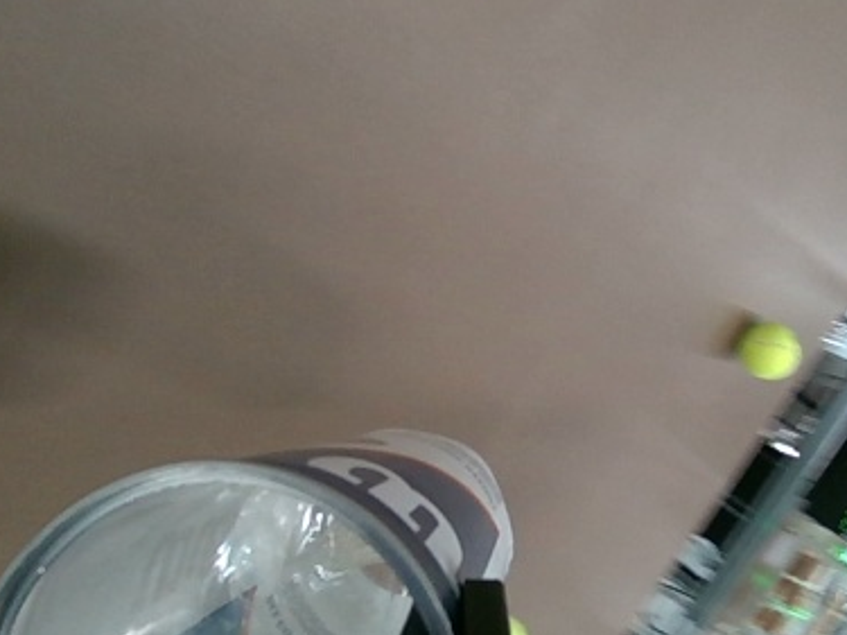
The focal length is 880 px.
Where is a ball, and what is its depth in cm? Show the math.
Location: (769, 351)
Endpoints: (737, 351), (800, 351)
Size in pixels = 800 - 737 = 63 px
Actual size ≈ 7.1 cm
Distance from the camera = focal length * actual size / size in pixels = 880 * 7.1 / 63 = 99.2 cm
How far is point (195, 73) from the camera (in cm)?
35.0
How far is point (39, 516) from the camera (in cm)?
41.5
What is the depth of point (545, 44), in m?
0.495
